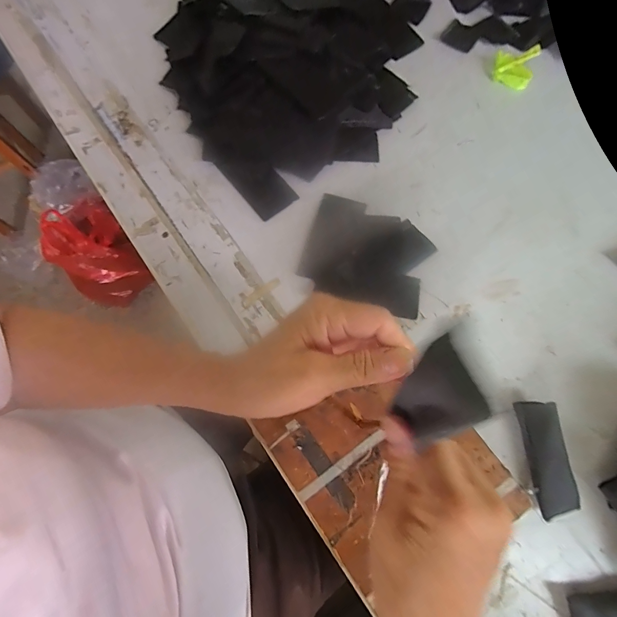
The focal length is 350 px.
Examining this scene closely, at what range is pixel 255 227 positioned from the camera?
0.418m

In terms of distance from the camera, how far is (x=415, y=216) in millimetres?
426

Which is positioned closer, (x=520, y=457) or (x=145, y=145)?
(x=520, y=457)

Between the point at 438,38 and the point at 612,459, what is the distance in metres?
0.586

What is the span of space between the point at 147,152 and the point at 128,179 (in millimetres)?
45

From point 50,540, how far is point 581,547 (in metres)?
0.439

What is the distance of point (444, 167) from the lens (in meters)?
0.452

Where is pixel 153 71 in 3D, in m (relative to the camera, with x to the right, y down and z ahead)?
(-0.213, -0.327, 0.477)

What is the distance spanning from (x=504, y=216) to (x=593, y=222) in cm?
11.1

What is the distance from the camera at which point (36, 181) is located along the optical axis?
108.5cm

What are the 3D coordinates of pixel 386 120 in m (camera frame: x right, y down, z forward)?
(0.102, -0.248, 0.456)

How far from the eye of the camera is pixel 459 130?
466mm

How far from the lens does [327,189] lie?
1.419 feet

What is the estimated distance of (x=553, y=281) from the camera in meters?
0.404

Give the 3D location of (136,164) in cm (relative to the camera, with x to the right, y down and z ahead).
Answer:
(-21.9, -18.4, 44.0)

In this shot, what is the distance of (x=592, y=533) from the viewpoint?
336mm

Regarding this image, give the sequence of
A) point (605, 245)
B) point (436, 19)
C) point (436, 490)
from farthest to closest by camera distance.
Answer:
point (436, 19) → point (605, 245) → point (436, 490)

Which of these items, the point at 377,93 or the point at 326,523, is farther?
the point at 377,93

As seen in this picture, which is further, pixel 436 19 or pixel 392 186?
pixel 436 19

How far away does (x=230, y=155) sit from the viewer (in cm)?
42.8

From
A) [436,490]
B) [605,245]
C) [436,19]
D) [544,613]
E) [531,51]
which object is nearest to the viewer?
[436,490]

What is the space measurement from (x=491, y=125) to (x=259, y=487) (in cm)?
57.8

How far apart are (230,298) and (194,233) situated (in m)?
0.092
